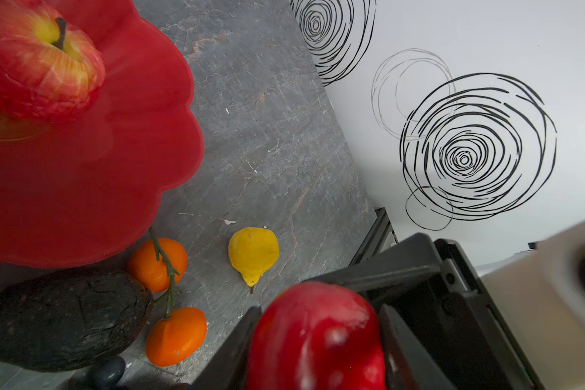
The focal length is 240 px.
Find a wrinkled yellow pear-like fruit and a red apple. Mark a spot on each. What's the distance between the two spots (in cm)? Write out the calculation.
Wrinkled yellow pear-like fruit: pixel (254, 246), depth: about 26.2 cm
Red apple: pixel (45, 68), depth: about 14.8 cm
Offset in the image plane: about 16.6 cm
Depth offset = 26.2 - 14.8 = 11.4 cm
Total distance = sqrt(offset in the image plane^2 + depth offset^2) = sqrt(16.6^2 + 11.4^2) = 20.1 cm
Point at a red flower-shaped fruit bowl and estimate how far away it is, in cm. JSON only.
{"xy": [78, 182], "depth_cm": 19.2}
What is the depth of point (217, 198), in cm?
29.0
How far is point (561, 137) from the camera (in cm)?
48.2
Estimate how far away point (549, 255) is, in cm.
9.2
